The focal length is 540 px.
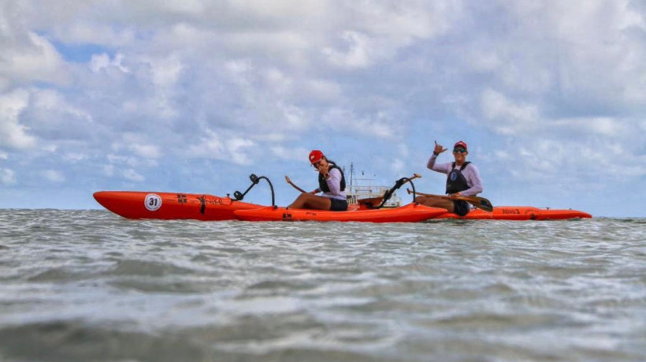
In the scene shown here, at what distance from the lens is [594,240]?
7.87 m

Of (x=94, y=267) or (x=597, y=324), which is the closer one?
(x=597, y=324)

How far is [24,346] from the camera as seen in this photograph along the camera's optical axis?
2.18 meters

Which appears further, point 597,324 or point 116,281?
point 116,281

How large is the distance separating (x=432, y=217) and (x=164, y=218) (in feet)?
18.9

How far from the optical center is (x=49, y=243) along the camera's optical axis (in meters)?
6.05

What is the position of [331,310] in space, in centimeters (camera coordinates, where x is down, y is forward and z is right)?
(68, 281, 4)

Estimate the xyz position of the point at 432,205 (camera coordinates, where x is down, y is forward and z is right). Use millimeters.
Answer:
(572, 12578, 2556)

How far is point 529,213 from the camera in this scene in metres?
13.9

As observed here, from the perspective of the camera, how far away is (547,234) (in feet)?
28.5

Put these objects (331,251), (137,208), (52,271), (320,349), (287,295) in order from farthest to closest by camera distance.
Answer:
(137,208) > (331,251) > (52,271) > (287,295) > (320,349)

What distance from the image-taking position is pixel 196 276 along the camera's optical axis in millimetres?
3758

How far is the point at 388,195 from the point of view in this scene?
12.7 metres

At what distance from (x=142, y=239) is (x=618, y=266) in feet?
16.8

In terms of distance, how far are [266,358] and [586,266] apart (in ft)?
12.3

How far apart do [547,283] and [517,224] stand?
8.25 meters

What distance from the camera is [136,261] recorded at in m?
4.32

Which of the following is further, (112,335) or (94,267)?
(94,267)

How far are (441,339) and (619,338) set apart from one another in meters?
0.86

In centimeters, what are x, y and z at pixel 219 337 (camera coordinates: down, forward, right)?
(67, 229, -44)

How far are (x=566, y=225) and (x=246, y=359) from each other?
432 inches

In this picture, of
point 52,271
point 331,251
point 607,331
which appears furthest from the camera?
point 331,251

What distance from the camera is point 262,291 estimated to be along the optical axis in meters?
3.28
